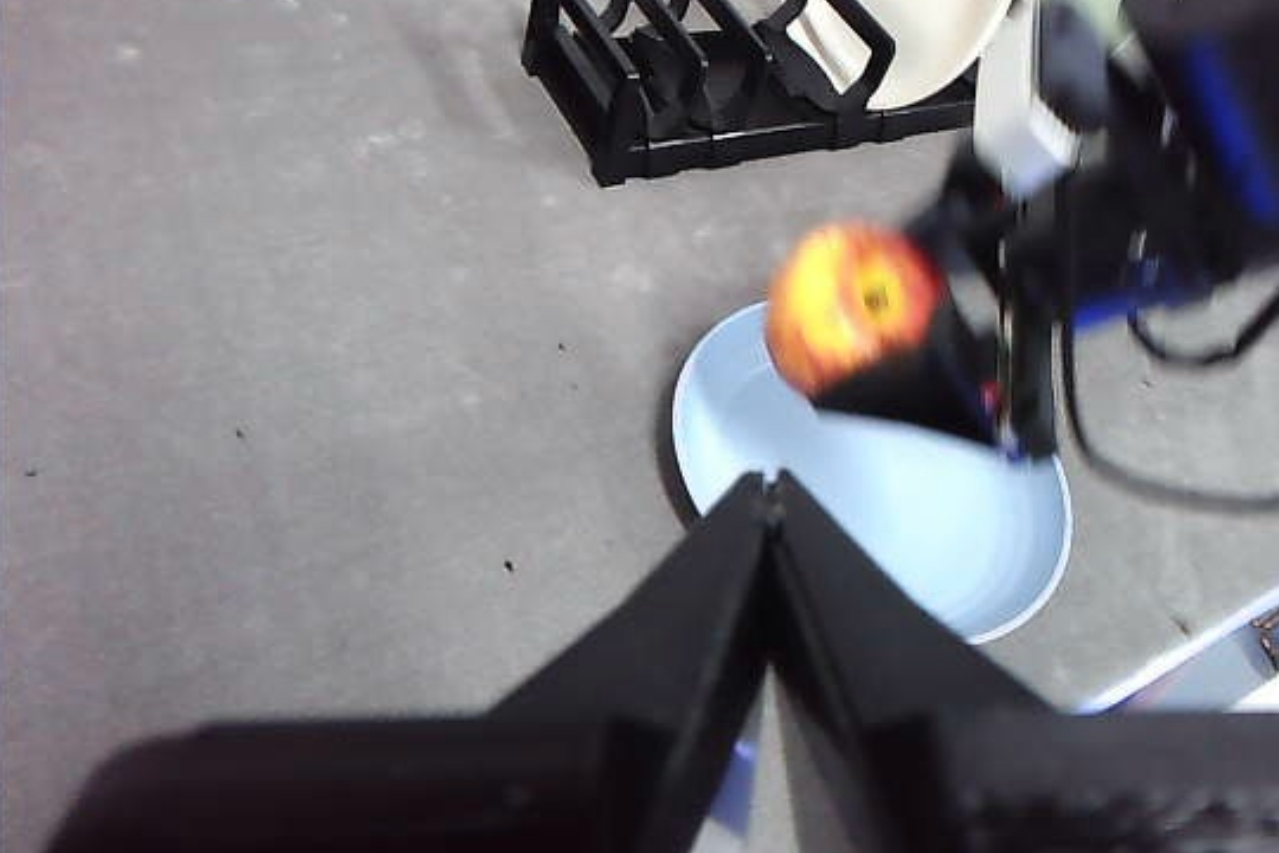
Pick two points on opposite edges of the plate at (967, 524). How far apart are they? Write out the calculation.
Real size: about 19.5 cm
Opposite edges: (679, 379), (1057, 582)
Apparent size = sqrt((1057 - 679)^2 + (582 - 379)^2) = 429 px
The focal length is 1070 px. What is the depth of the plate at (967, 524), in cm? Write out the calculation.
Distance from the camera = focal length * real size / apparent size = 1070 * 19.5 / 429 = 48.6 cm
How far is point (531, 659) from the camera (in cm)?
41.3
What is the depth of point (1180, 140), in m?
0.331
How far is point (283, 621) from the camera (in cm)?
39.4
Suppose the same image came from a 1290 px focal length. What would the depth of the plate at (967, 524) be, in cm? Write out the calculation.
Distance from the camera = focal length * real size / apparent size = 1290 * 19.5 / 429 = 58.6 cm
